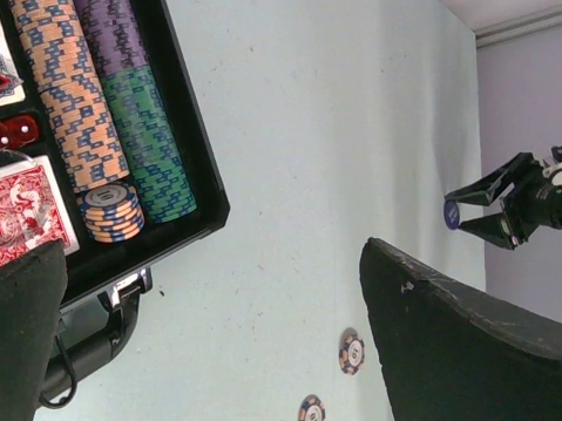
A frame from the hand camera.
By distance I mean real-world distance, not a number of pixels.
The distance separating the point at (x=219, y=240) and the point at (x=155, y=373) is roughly 12.2 centimetres.
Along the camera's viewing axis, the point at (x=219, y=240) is 44.3 centimetres out.
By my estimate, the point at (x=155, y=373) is 38.4 centimetres from the camera.
